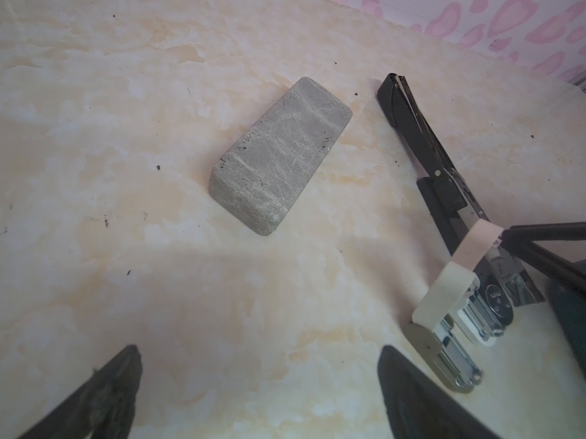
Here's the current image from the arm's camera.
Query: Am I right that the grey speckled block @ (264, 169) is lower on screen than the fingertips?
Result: No.
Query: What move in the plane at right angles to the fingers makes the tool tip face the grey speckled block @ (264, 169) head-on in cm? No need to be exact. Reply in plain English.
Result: Roughly 1 centimeter to the right and 3 centimeters up.
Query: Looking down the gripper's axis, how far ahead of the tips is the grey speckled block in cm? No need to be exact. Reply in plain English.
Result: Something like 13 centimeters.
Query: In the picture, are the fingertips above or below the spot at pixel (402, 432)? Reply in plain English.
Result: The fingertips appear above the spot at pixel (402, 432) in the picture.
